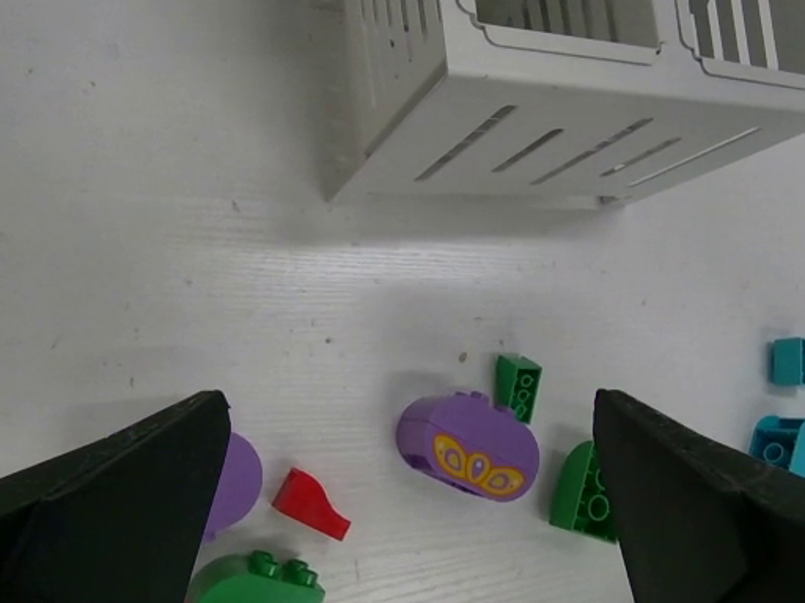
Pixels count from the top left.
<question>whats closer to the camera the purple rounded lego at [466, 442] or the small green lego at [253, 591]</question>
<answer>small green lego</answer>
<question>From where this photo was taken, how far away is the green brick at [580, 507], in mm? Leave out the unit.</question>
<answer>317</answer>
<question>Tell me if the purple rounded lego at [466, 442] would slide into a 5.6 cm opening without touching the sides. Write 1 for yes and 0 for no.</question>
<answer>1</answer>
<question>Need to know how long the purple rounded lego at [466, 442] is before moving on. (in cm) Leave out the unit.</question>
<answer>6.8</answer>
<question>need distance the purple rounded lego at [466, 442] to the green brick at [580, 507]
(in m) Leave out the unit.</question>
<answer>0.084</answer>
